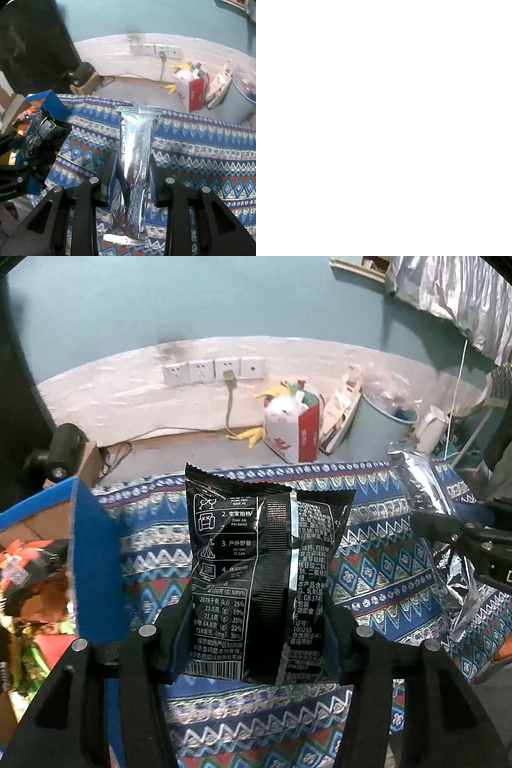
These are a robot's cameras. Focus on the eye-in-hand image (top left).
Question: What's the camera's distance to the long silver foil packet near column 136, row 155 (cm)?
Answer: 10.4 centimetres

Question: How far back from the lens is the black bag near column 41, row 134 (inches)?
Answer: 4.9 inches

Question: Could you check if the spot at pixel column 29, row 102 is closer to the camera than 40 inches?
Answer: Yep

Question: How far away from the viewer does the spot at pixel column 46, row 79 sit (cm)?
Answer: 70.1 centimetres

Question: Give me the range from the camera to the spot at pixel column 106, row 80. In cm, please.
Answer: 102.9 centimetres

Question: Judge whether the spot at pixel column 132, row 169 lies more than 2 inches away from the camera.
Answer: Yep

